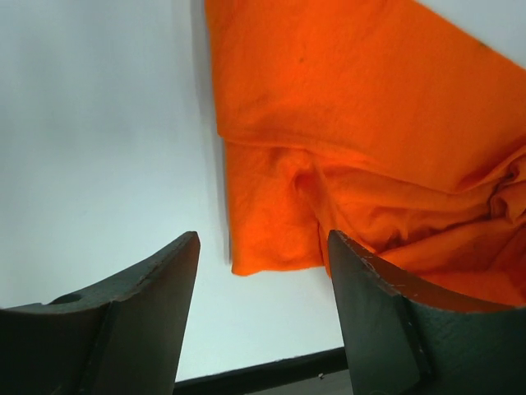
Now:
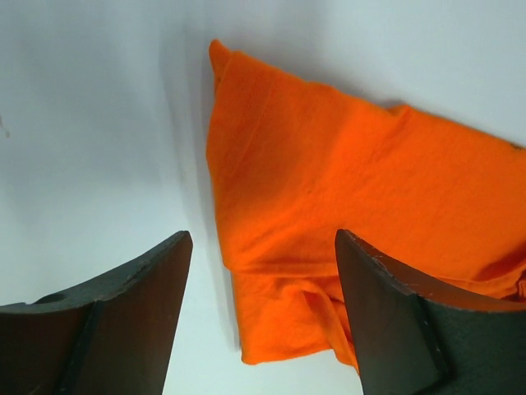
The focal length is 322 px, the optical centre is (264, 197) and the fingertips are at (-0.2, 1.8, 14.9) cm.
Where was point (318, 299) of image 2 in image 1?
[312, 191]
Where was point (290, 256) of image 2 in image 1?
[284, 128]
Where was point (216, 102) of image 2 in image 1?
out of view
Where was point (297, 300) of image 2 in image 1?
[289, 192]
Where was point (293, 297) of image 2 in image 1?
[286, 184]
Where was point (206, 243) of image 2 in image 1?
[199, 121]
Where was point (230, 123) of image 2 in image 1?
out of view
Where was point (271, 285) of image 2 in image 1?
[266, 158]
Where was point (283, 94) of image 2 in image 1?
out of view
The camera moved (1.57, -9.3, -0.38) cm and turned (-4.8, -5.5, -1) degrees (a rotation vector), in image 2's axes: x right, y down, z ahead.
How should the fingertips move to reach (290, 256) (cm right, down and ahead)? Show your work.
In image 1: (284, 128)
Lens distortion: small
Corrected for the turn = (284, 128) rotated by (4.8, 5.5, 1) degrees = (318, 99)
Shift in y = 99 - 256 = -157 px
Pixels from centre = 99 - 197 = -98 px
Depth = (focal length · move down - pixels from centre · move ahead) / shift = (322 · (-9.3) - (-98) · (-0.38)) / (-157) = (-2994.6 - 37.24) / (-157) = -3031.84 / (-157) = 19.3 cm
Right of the camera = (x - centre x) · depth / focal length = (290 - 264) · 19.3 / 322 = 1.6 cm
Down from the camera = (y - centre y) · depth / focal length = (256 - 197) · 19.3 / 322 = 3.5 cm
From the fingertips = (right, down, depth) - fingertips = (1.6, 3.5, 19.3) - (-0.2, 1.8, 14.9) = (1.8, 1.7, 4.4) cm
If I closed now, would that point be between the fingertips? no
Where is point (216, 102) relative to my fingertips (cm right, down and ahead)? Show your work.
In image 1: out of view, so can't triangulate
Estimated depth ≈ 14.5 cm
Right of the camera = (x - centre x) · depth / focal length = (216 - 264) · 14.5 / 322 = -2.2 cm
Down from the camera = (y - centre y) · depth / focal length = (102 - 197) · 14.5 / 322 = -4.3 cm
From the fingertips = (right, down, depth) - fingertips = (-2.2, -4.3, 14.5) - (-0.2, 1.8, 14.9) = (-2.0, -6.1, -0.4) cm
If I closed now, would that point be between the fingertips? no
